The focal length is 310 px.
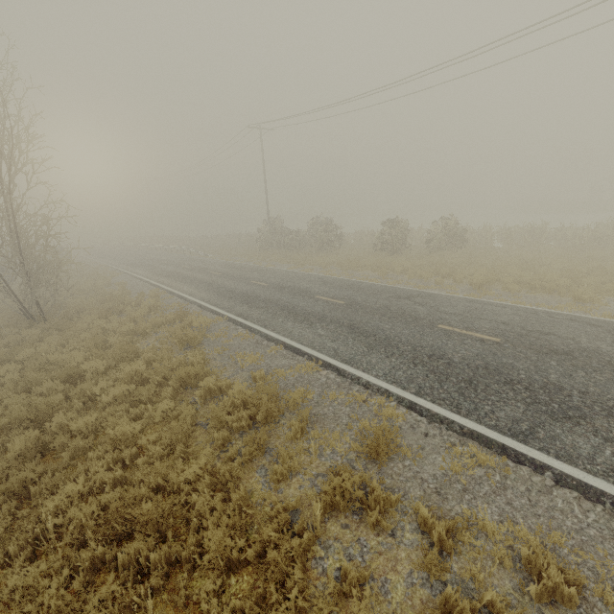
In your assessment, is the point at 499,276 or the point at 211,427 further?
the point at 499,276

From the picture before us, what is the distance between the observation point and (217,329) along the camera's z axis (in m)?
12.0

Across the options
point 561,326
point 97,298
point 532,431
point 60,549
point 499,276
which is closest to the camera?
point 60,549

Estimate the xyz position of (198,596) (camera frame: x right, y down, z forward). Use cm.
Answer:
(-124, 331, 351)

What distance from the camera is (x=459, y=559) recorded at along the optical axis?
374cm

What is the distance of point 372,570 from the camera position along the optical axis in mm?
3730

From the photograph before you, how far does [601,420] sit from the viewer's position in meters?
5.34

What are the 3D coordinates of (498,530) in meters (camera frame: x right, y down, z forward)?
(2.41, 2.81, 3.87)

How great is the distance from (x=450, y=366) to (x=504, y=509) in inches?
138

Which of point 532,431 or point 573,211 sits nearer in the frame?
point 532,431

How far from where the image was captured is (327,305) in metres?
12.7

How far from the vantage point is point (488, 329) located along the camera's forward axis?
9.09m

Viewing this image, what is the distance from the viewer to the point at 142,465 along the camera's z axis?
18.2 feet

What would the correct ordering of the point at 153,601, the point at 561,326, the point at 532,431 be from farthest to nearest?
the point at 561,326, the point at 532,431, the point at 153,601

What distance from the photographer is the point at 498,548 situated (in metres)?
3.82

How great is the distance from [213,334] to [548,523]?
1025 centimetres

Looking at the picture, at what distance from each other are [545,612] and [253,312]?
11250 millimetres

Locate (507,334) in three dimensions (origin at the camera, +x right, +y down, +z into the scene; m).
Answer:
(5.68, 0.77, 8.68)

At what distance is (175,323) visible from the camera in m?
13.2

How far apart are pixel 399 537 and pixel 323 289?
465 inches

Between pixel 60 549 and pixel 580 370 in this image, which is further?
pixel 580 370
